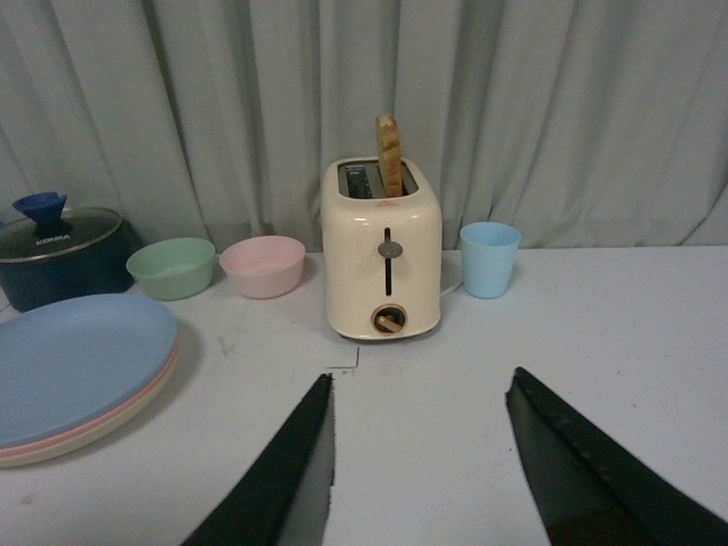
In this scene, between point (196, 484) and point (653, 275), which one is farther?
point (653, 275)

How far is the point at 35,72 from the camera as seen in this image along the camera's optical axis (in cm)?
55.9

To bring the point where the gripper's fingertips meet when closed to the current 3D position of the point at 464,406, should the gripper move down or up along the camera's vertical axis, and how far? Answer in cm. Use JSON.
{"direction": "down", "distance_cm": 10.2}

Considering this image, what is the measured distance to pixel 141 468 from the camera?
15.34 inches

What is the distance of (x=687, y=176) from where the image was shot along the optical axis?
0.64 meters

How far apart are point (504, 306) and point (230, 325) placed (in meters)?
0.35

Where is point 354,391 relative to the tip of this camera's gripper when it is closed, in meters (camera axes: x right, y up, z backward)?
(-0.018, -0.091, -0.356)

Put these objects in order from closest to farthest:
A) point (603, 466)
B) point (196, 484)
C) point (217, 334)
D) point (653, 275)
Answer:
1. point (603, 466)
2. point (196, 484)
3. point (217, 334)
4. point (653, 275)

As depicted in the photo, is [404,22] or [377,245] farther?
[404,22]

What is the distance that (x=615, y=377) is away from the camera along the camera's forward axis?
18.61 inches

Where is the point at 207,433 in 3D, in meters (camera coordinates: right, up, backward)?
(-0.146, -0.145, -0.420)

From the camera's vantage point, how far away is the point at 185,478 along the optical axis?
0.38 meters

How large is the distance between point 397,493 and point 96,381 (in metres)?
0.33

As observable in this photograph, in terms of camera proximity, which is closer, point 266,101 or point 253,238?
point 266,101

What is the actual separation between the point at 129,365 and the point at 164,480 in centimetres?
16.0

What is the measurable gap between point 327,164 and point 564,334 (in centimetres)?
37.4

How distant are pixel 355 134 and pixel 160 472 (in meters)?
0.46

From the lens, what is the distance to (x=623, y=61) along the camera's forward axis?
1.822 ft

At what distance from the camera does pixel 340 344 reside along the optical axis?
0.52m

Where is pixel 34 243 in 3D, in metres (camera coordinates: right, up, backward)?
(-0.419, 0.044, -0.570)

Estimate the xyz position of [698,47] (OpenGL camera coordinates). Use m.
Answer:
(0.405, 0.281, -0.545)

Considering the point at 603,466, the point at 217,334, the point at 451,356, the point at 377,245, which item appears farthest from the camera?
the point at 217,334

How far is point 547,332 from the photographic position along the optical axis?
0.54 meters

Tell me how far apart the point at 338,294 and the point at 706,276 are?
534 mm

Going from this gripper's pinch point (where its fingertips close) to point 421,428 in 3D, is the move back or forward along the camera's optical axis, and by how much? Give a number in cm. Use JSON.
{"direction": "forward", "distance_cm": 31.5}

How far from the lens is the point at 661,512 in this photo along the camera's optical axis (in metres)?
0.06

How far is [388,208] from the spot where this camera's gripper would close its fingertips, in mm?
371
